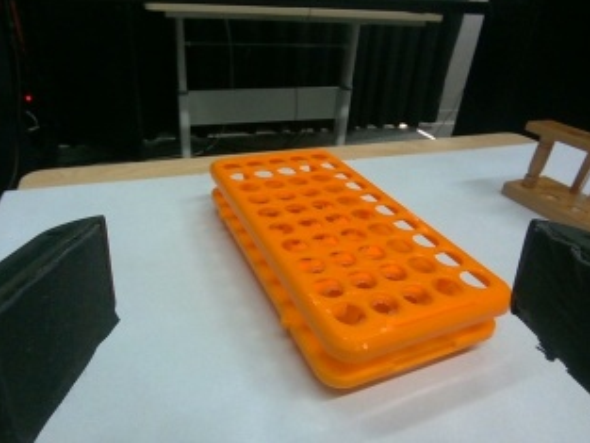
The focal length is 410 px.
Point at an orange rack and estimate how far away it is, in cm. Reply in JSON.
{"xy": [389, 300], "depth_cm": 23.2}
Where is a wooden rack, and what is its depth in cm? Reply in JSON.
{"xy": [557, 200], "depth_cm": 43.1}
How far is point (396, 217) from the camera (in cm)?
31.1
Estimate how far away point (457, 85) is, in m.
2.652
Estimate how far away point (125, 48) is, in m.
1.503
